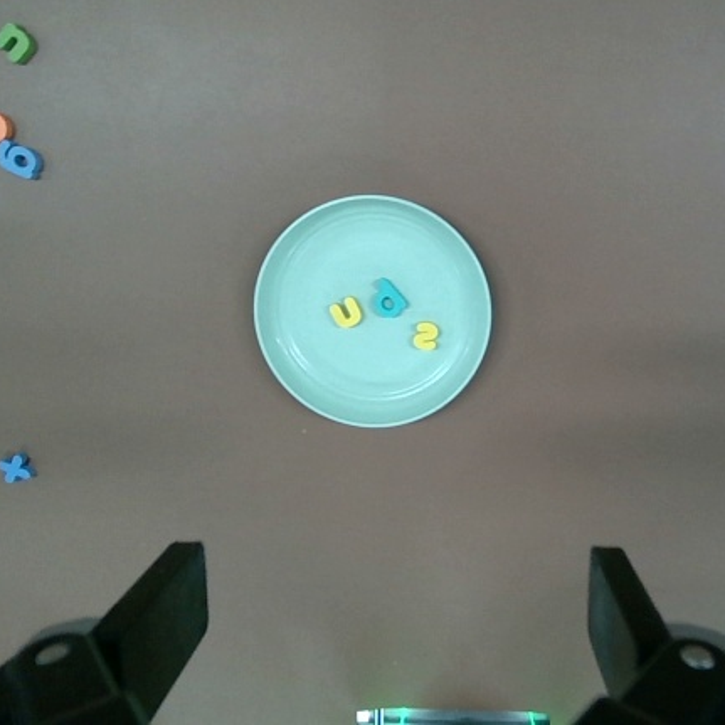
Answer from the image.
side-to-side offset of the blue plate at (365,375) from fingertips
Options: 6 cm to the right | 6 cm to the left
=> 6 cm to the left
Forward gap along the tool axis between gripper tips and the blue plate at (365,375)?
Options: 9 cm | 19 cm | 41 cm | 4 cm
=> 41 cm
